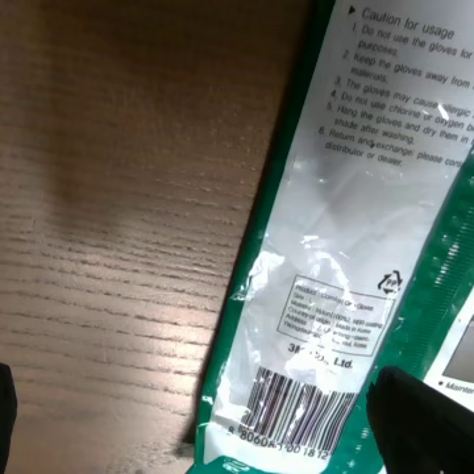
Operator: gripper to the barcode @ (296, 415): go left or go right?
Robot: Right
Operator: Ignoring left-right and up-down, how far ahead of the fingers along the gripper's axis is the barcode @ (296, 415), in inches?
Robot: Approximately 1.5 in
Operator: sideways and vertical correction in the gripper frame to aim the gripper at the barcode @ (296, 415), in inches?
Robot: 1.5 in to the right, 2.0 in down
